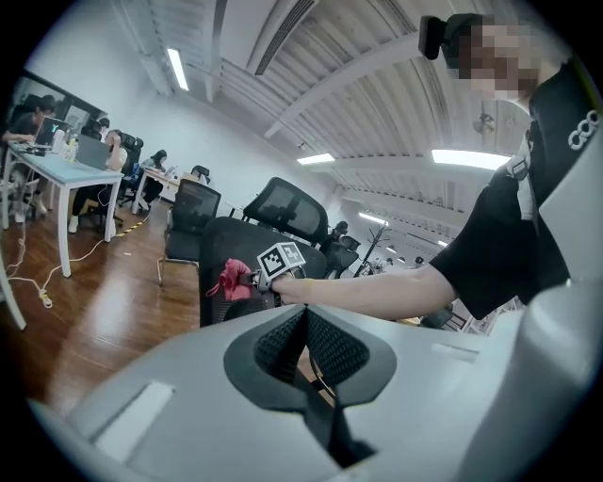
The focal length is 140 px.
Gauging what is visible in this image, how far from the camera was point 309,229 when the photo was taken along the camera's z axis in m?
0.589

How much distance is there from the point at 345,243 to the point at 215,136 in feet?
12.638

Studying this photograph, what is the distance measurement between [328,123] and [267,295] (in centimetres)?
305.2

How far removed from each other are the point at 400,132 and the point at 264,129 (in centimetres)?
324.7

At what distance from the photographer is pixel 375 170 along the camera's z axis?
2.576 metres

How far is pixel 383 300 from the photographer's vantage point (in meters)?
0.238

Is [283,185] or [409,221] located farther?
[409,221]

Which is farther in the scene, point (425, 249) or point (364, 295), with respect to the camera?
point (425, 249)

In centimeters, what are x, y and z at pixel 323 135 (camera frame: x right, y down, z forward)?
(41.4, -223.3, 267.8)

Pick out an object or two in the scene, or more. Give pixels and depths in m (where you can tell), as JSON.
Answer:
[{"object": "cloth", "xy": [231, 279], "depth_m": 0.367}, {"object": "desk", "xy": [57, 169]}, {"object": "chair", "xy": [221, 250], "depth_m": 0.367}]

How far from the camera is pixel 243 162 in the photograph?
329.6 cm

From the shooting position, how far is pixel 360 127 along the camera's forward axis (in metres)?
1.959

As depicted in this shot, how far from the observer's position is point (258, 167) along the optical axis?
3.530 meters

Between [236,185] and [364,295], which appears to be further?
[236,185]

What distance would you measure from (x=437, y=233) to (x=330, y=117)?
4346 millimetres

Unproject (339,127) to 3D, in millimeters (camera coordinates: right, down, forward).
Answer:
(652, -2057, 2218)

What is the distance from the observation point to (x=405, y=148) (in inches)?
71.61

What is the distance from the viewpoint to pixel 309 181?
4.445m
